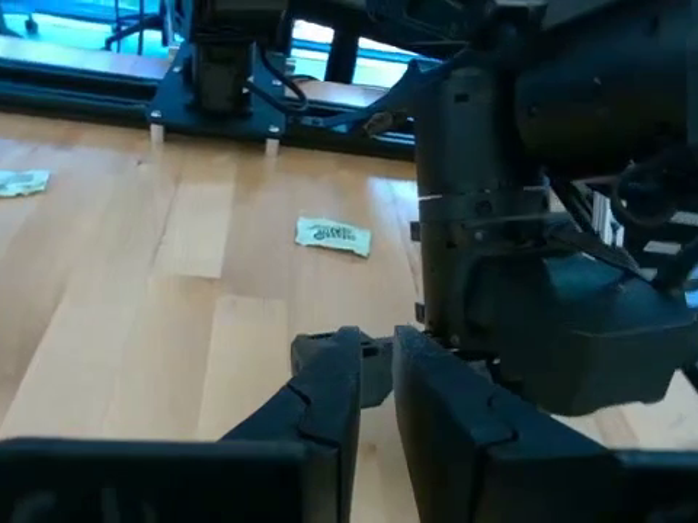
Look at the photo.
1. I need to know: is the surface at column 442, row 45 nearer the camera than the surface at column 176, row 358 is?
Yep
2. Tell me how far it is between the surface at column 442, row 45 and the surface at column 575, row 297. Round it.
Around 11 centimeters
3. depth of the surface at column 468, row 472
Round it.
Around 6 centimeters
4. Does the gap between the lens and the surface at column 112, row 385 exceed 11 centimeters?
Yep
